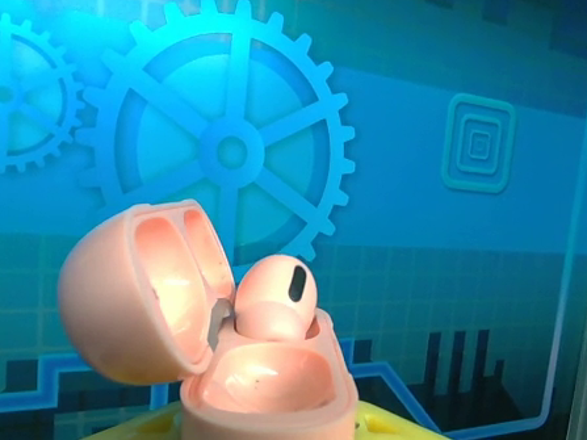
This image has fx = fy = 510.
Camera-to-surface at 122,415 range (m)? 0.472
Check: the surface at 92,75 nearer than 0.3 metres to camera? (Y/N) N.
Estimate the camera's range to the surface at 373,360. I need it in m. 0.612
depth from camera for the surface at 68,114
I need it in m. 0.430
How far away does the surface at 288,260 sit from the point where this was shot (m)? 0.092
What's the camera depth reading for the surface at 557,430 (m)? 0.789
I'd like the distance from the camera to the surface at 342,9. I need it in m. 0.550
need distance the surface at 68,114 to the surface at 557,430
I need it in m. 0.809
